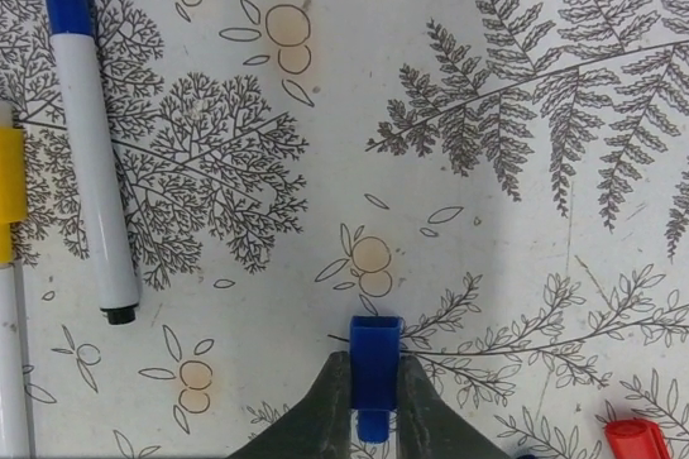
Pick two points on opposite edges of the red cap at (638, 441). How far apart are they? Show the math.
True span ≈ 1.6 cm
Edges: (607, 441), (665, 441)
Span in pixels = 665 − 607 = 58 px
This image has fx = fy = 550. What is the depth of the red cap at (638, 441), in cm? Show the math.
Depth = focal length × true span / span in pixels = 550 × 1.6 / 58 = 15.2 cm
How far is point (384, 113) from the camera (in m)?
0.137
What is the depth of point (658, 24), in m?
0.129
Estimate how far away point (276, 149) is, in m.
0.140
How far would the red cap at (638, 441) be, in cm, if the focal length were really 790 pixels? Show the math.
Depth = focal length × true span / span in pixels = 790 × 1.6 / 58 = 21.8 cm
